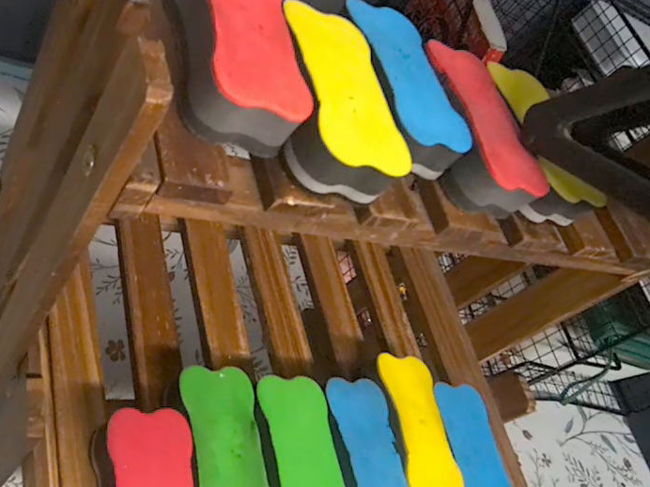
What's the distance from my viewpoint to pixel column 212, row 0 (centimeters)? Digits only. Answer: 19.0
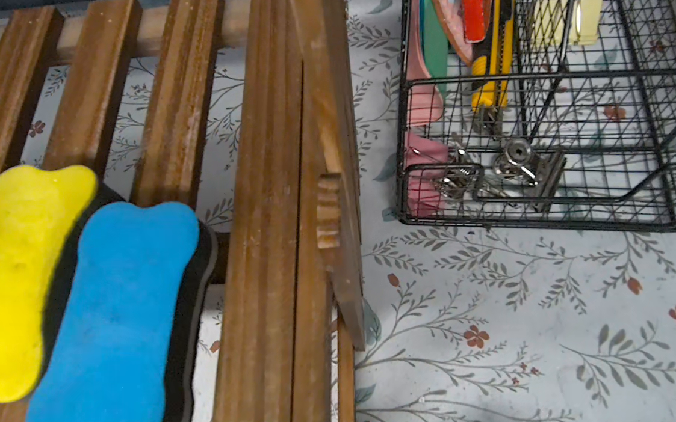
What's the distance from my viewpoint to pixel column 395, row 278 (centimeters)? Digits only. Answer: 28.9
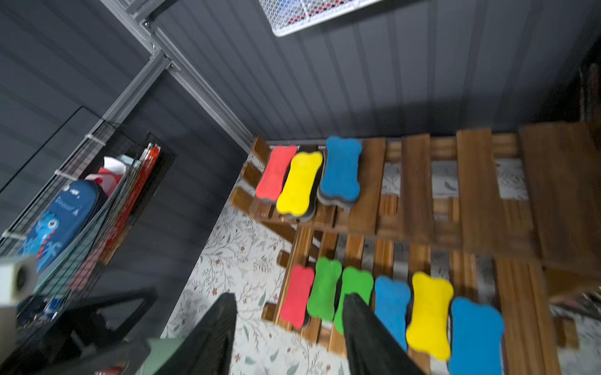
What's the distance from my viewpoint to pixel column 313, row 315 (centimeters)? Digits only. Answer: 27.2
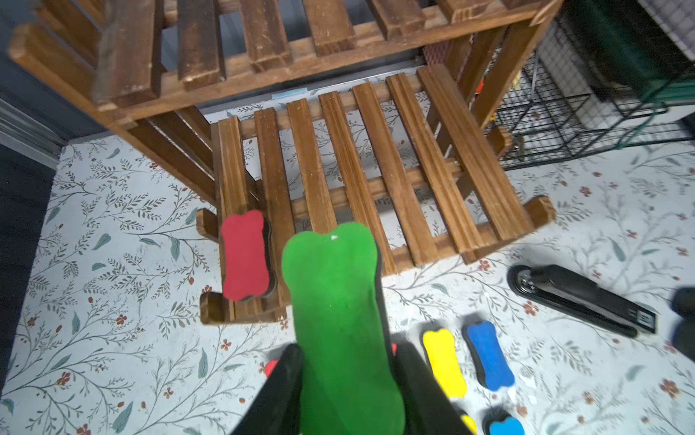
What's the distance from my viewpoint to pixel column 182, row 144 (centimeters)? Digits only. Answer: 21.8
